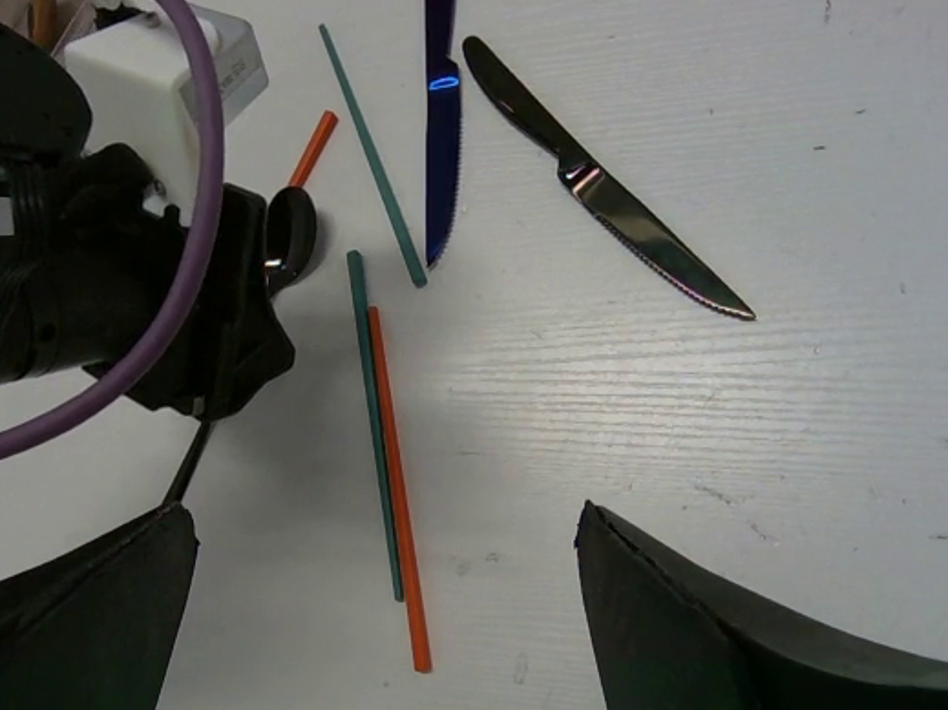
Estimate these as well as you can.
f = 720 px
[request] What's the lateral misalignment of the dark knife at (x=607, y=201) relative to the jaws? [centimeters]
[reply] 9.6cm right
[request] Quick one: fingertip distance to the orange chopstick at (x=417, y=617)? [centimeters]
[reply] ~20.5cm
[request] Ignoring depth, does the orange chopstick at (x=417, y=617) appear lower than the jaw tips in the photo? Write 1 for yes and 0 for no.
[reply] 1
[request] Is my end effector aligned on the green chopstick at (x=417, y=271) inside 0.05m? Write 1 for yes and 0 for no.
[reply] 0
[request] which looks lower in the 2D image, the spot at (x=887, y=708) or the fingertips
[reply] the spot at (x=887, y=708)
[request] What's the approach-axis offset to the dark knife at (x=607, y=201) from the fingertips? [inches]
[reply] ~8.7in
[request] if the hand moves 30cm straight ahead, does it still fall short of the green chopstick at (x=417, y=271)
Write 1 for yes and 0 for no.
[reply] 0
